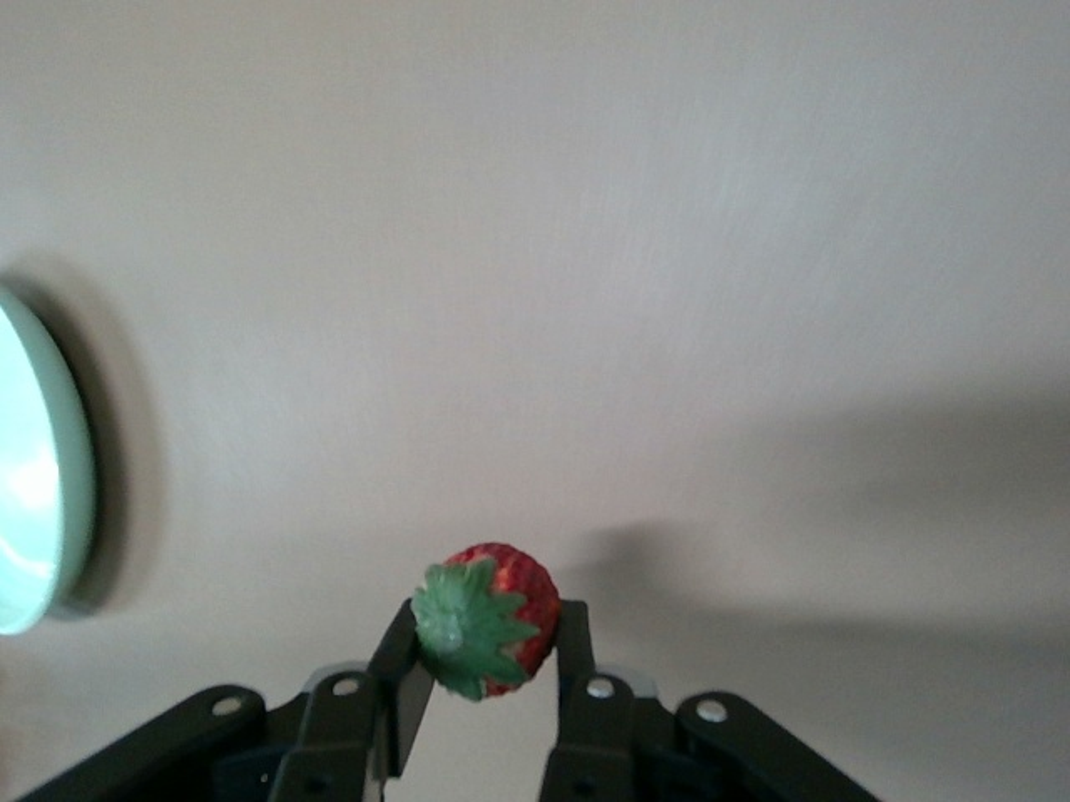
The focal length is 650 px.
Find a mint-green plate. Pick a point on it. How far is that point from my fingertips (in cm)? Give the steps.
Where the fingertips would meet: at (496, 639), depth ≈ 16.4 cm
Mint-green plate: at (27, 538), depth ≈ 35.9 cm
Forward = object depth − fingertip depth = 35.9 − 16.4 = 19.5 cm
Right of the fingertips ≈ -27.6 cm
Down from the fingertips ≈ 1.6 cm
Straight-line distance = √(forward² + right² + down²) = √(19.5² + (-27.6)² + 1.6²) = 33.8 cm
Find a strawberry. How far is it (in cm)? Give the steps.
Location: (485, 605)
Edges: (473, 547), (505, 692)
Span in pixels = √((505 − 473)² + (692 − 547)²) = 148 px
True span ≈ 3.2 cm
Distance from the camera = focal length × true span / span in pixels = 650 × 3.2 / 148 = 14.1 cm
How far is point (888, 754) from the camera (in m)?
0.166
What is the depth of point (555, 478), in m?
0.202
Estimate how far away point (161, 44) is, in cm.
26.7
